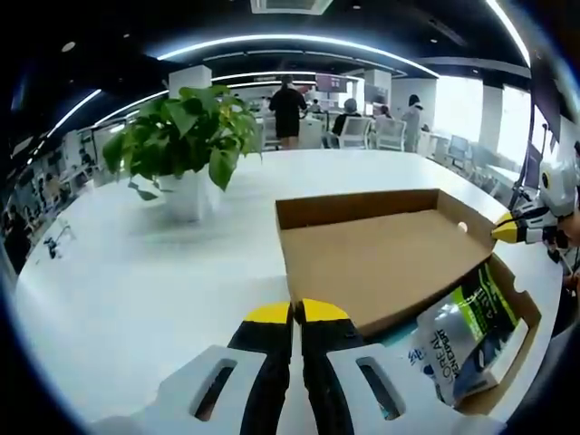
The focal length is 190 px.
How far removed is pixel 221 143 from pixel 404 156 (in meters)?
0.998

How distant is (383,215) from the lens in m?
0.264

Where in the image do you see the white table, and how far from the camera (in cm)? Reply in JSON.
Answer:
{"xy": [137, 271], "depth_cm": 26.0}

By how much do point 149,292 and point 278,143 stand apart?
111.52 inches

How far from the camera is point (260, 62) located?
4.307 metres

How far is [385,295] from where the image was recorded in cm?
14.8

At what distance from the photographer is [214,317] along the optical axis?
0.700 ft

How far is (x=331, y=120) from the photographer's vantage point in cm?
290.9

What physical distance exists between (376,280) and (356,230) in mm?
83

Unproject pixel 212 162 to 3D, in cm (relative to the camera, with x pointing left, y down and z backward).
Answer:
(13.7, -8.6, -28.0)

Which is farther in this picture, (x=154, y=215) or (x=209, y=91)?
(x=154, y=215)

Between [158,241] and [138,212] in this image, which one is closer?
[158,241]

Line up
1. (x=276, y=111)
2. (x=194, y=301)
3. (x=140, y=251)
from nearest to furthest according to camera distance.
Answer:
(x=194, y=301)
(x=140, y=251)
(x=276, y=111)

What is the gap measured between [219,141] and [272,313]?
1.135 feet

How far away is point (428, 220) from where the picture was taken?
0.806 feet

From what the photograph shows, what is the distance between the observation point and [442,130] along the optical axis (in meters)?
3.688

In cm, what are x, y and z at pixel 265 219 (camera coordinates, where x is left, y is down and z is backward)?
(6.8, 0.8, -41.1)

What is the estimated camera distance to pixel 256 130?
41.7 cm
